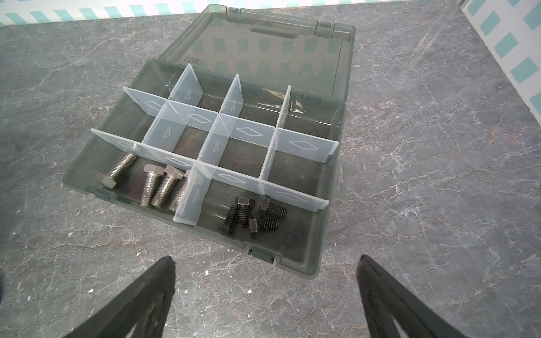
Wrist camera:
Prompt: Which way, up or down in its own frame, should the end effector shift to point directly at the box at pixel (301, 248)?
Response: To aim directly at the box at pixel (301, 248), the end effector must shift, in its own frame, down.

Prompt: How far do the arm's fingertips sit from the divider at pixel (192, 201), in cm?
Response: About 14.3 centimeters straight-line.

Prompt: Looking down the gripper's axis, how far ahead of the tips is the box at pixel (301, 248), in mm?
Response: That'd be 92 millimeters.

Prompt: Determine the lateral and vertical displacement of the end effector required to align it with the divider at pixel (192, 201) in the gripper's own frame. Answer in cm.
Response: Move the gripper 8.0 centimeters to the left and 4.5 centimeters down.

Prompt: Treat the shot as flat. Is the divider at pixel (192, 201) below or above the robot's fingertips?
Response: In the shot, the divider at pixel (192, 201) is above the robot's fingertips.

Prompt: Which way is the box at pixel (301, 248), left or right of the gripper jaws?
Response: Pretty sure it's right.

